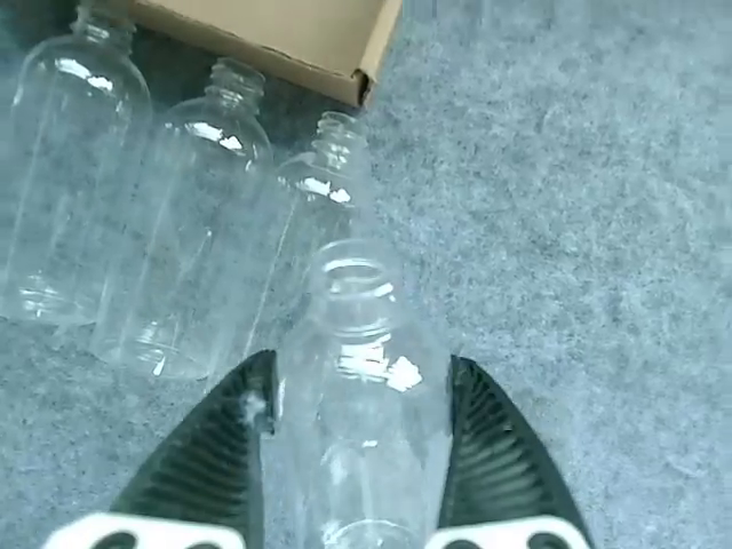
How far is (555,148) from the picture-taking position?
0.211 m

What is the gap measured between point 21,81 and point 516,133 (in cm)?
19.5

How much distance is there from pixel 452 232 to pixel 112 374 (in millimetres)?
148

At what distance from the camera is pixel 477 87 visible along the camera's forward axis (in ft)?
0.681

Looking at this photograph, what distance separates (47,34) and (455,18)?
15.9 cm

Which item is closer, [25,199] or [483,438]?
[483,438]

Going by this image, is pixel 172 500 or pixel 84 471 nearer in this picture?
pixel 172 500

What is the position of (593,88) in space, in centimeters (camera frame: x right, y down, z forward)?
(8.7, -7.6, 21.0)

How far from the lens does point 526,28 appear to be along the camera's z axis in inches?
8.15

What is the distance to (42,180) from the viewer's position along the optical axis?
20.1 cm

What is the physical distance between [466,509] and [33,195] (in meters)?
0.202

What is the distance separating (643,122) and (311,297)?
15.3 cm

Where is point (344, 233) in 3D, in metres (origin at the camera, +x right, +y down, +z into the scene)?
(-0.014, -0.017, 0.207)

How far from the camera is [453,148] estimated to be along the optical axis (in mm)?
209

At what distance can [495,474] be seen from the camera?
89 mm

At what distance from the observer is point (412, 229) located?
0.210 metres

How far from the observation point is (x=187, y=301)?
0.679ft

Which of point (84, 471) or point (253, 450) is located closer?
point (253, 450)

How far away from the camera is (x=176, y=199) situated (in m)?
0.204

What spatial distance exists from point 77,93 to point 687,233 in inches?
9.92

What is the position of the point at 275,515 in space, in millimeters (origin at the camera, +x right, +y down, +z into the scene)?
(-40, 93, 201)
